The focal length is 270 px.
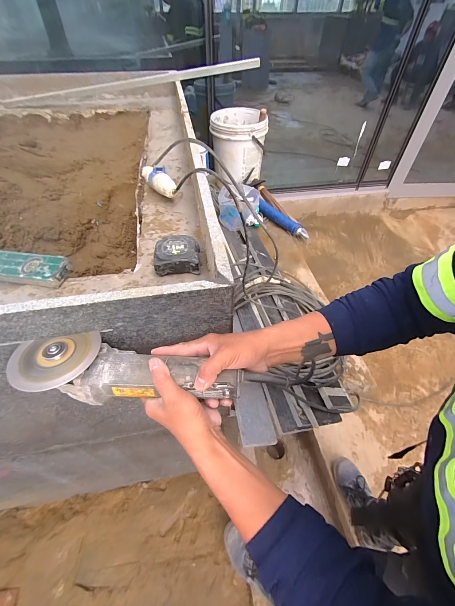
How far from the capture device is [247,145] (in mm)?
1393

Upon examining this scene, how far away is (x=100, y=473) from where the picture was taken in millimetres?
925

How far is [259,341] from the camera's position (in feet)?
1.159

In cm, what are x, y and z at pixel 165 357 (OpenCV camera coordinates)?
(-8.6, 7.5, 37.1)

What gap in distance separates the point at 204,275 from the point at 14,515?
1339 mm

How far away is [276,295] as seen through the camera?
3.075 feet

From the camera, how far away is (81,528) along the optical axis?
1.011 m

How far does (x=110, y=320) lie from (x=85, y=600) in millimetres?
1171

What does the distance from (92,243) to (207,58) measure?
207.0 cm

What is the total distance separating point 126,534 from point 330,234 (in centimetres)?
243.2

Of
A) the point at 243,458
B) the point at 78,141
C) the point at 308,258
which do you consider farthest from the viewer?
the point at 308,258

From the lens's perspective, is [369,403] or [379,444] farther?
[369,403]

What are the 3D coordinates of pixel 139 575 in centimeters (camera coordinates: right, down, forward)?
(-31.2, 96.6, 94.9)

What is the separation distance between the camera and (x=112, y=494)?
1.104 metres

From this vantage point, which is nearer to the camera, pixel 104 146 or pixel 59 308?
pixel 59 308

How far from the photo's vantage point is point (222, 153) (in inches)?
56.31

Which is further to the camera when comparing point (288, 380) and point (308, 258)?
point (308, 258)

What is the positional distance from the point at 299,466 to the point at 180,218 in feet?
4.314

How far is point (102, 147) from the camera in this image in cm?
113.4

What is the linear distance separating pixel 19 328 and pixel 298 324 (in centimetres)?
36.6

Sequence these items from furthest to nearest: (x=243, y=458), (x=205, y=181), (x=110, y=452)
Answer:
(x=110, y=452) → (x=205, y=181) → (x=243, y=458)

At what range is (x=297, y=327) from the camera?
1.212 ft

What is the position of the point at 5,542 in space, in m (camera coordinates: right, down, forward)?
(-0.838, 0.905, 1.011)
